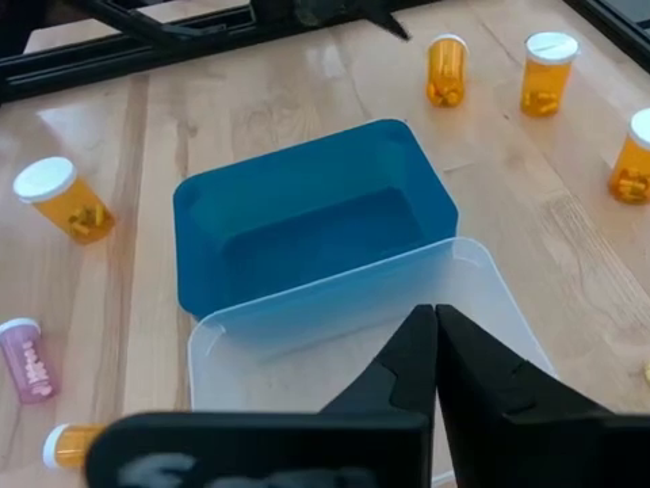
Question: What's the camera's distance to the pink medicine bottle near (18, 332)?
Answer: 12.4 in.

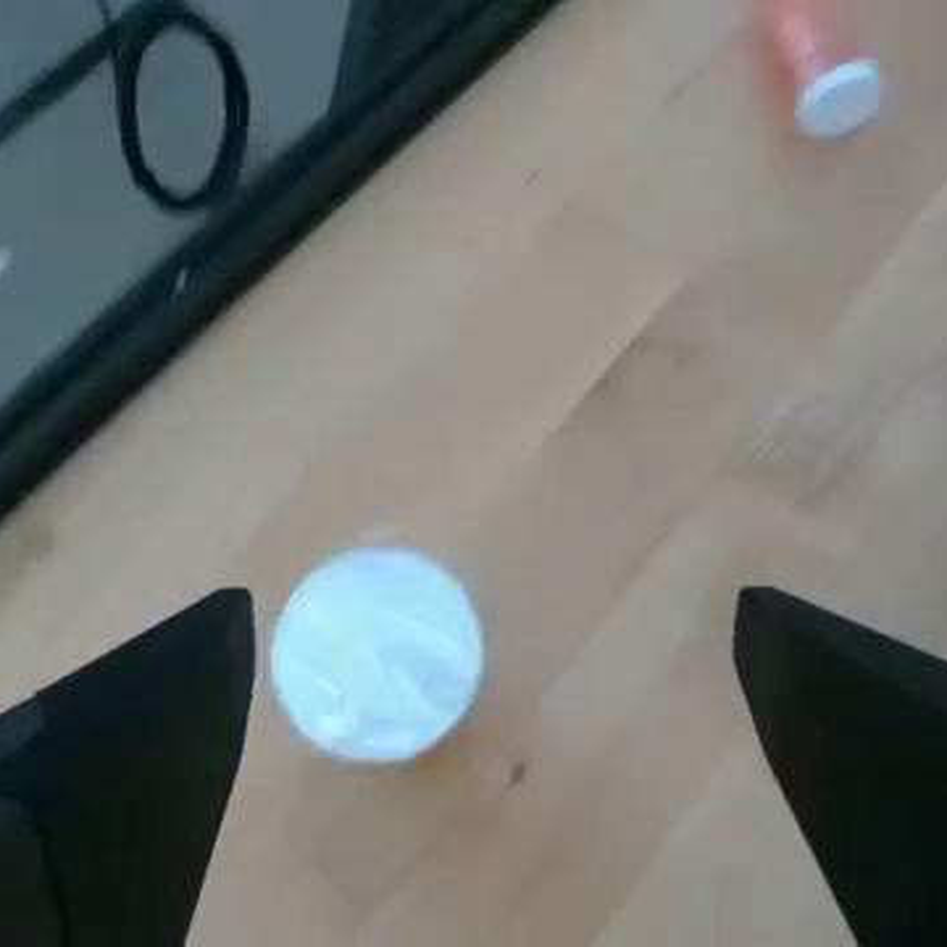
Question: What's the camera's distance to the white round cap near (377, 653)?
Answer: 7.0 in.

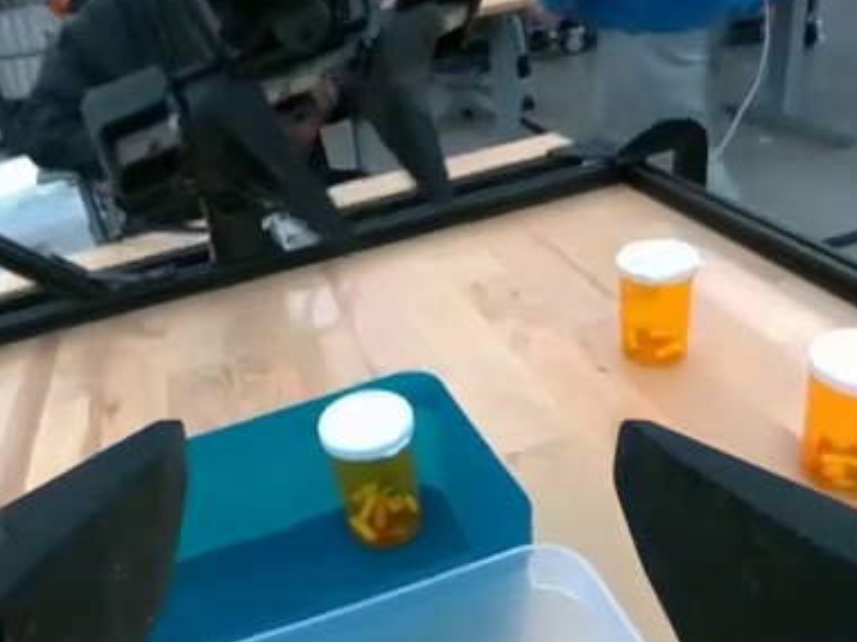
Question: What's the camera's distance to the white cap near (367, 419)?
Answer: 13.5 in.

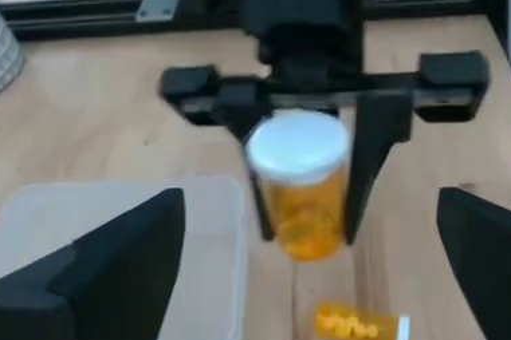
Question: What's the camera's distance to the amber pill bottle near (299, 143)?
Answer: 7.6 in.

